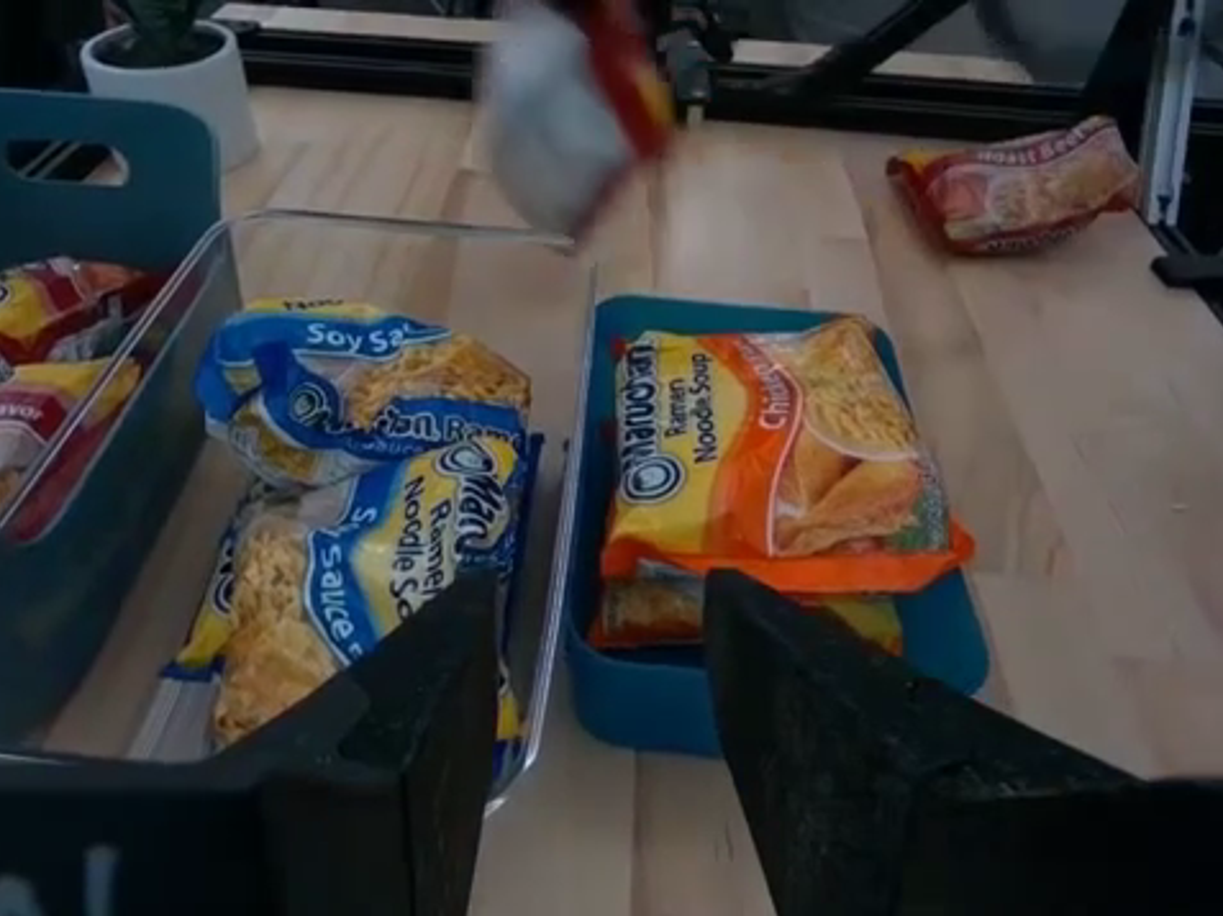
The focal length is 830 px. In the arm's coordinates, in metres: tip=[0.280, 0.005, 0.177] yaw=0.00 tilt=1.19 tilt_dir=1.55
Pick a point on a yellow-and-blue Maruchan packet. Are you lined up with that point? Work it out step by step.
Yellow-and-blue Maruchan packet: pixel (342, 386)
Spot straight below the gripper: below the picture
Gap right in the picture ≈ -0.077 m
Gap up in the picture ≈ 0.172 m
Picture right, in the arm's axes = (cos(yaw), sin(yaw)) = (cos(0.00), sin(0.00)) = (1.000, 0.000)
Picture up, in the arm's axes = (-sin(yaw), cos(yaw)) = (0.000, 1.000)
Move = gap right · picture right + gap up · picture up = -0.077 · (1.000, 0.000) + 0.172 · (0.000, 1.000) = (-0.077, 0.172) m
Target = tip + move = (0.280, 0.005) + (-0.077, 0.172) = (0.203, 0.177) m
Distance to move = √((-0.077)² + 0.172²) = 0.188 m
Lined up (within 0.02 m)? 0.188 ≥ 0.02, so no
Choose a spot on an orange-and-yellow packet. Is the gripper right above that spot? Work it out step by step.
Orange-and-yellow packet: pixel (780, 488)
Spot straight below the gripper: below the picture
Gap right in the picture ≈ 0.074 m
Gap up in the picture ≈ 0.135 m
Picture right, in the arm's axes = (cos(yaw), sin(yaw)) = (cos(0.00), sin(0.00)) = (1.000, 0.000)
Picture up, in the arm's axes = (-sin(yaw), cos(yaw)) = (0.000, 1.000)
Move = gap right · picture right + gap up · picture up = 0.074 · (1.000, 0.000) + 0.135 · (0.000, 1.000) = (0.074, 0.135) m
Target = tip + move = (0.280, 0.005) + (0.074, 0.135) = (0.354, 0.140) m
Distance to move = √(0.074² + 0.135²) = 0.154 m
Lined up (within 0.02 m)? 0.154 ≥ 0.02, so no
